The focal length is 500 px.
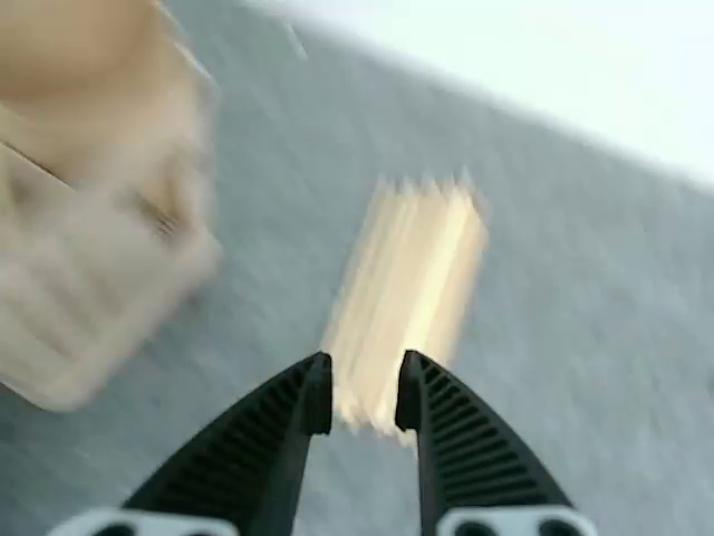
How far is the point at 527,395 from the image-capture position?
34.1 centimetres

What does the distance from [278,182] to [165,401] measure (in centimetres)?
17.3

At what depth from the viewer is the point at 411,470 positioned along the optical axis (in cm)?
30.5

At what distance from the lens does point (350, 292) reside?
348 millimetres

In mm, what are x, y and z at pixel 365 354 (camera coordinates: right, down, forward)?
(-3, 56, 328)

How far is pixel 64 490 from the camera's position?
0.26 metres

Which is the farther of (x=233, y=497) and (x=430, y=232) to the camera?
(x=430, y=232)

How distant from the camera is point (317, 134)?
0.41 metres

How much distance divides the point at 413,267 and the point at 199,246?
15.0cm

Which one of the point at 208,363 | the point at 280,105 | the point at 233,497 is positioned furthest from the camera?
the point at 280,105

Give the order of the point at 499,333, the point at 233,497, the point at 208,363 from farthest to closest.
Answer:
the point at 499,333
the point at 208,363
the point at 233,497

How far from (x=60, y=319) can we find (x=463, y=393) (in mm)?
196

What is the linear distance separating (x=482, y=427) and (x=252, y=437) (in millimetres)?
45

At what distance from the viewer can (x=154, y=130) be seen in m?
0.19

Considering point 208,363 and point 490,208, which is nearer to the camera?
point 208,363

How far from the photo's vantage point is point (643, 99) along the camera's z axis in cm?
43.8

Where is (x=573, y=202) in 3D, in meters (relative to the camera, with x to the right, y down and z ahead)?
(0.175, -0.057, 0.432)

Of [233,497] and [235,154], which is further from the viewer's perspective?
[235,154]

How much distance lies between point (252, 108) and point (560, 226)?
270 mm

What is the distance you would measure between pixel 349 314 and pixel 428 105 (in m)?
0.22

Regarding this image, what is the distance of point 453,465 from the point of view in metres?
0.09

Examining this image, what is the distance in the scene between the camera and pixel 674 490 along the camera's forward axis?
0.33 m

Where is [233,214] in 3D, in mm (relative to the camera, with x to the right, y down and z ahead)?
(-97, -38, 357)
